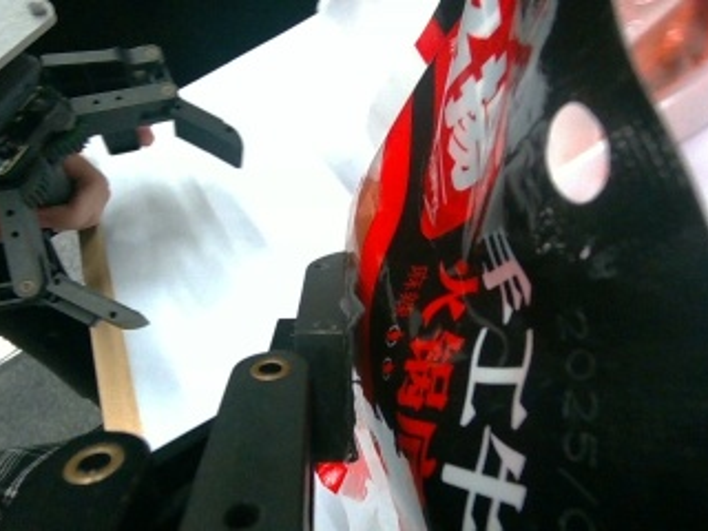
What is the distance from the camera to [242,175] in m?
0.324

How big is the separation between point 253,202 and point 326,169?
51 mm

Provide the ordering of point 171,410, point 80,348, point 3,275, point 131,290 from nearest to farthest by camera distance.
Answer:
1. point 3,275
2. point 171,410
3. point 131,290
4. point 80,348

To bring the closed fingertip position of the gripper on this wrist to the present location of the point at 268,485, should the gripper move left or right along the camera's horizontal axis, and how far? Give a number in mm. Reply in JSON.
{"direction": "left", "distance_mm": 18}

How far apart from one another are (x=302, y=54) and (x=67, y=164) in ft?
0.690

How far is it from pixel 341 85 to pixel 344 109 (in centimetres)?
2.8

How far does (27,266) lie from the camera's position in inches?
7.72

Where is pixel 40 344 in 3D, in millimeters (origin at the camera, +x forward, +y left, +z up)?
(428, 281, -71)

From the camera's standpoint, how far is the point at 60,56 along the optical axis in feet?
0.697

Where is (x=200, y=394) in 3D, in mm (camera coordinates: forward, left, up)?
(242, 78, -66)

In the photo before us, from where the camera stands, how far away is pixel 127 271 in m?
0.307

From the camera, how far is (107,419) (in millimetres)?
254

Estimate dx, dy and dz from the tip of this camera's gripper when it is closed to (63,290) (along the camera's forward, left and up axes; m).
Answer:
(0.088, 0.131, -0.002)

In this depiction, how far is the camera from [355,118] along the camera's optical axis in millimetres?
322

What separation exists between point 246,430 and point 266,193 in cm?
26.0

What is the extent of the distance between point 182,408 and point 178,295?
0.231 feet

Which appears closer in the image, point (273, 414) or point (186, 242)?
point (273, 414)

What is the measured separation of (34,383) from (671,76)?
139.9cm

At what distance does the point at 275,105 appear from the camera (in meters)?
0.358

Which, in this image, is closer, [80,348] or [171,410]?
[171,410]

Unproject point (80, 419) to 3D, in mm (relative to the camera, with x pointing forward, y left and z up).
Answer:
(1091, 625, -352)

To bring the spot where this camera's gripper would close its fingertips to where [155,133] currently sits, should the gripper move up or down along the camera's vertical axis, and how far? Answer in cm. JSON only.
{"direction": "up", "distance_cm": 11.3}

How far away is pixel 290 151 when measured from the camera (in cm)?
32.4

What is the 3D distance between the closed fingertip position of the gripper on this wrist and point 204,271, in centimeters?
20.1

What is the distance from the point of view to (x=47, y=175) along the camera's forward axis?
21.8cm

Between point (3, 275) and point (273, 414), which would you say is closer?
point (273, 414)

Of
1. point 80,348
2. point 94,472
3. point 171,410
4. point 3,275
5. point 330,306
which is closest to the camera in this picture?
point 94,472
